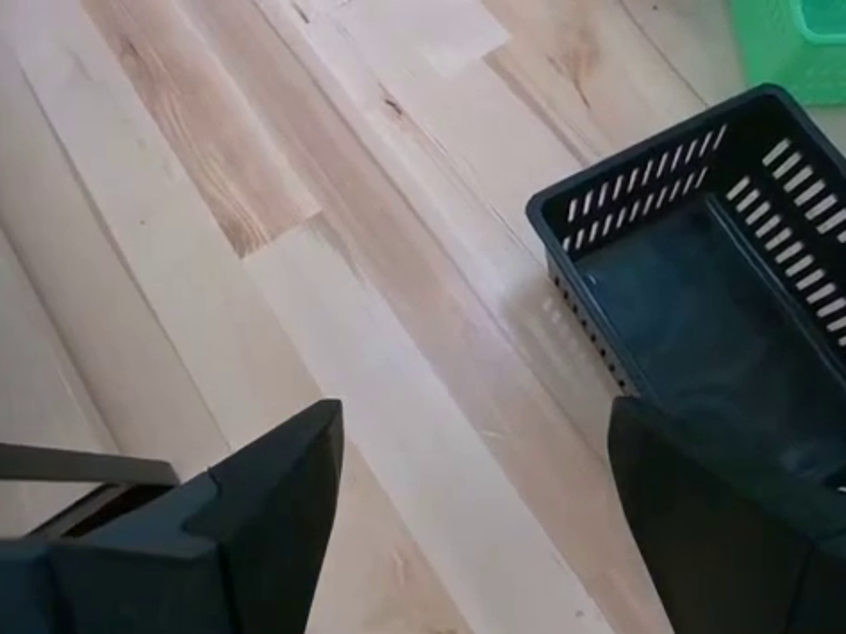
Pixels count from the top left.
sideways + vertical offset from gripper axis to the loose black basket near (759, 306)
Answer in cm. 13.0 right / 2.3 down
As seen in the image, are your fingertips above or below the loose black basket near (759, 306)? below
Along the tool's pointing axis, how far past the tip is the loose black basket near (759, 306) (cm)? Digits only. 13.7
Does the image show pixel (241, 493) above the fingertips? no
